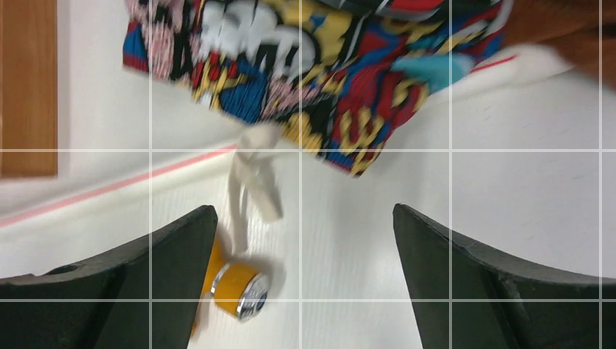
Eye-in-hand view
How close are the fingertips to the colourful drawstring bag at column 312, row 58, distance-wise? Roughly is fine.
13 cm from the fingertips.
